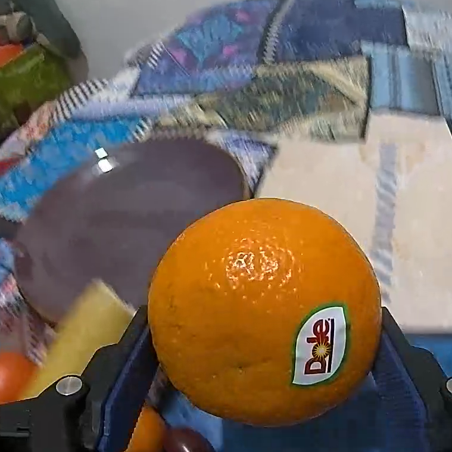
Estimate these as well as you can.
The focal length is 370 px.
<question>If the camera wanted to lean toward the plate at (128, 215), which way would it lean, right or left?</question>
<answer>left</answer>
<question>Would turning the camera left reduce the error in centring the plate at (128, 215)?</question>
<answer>yes</answer>
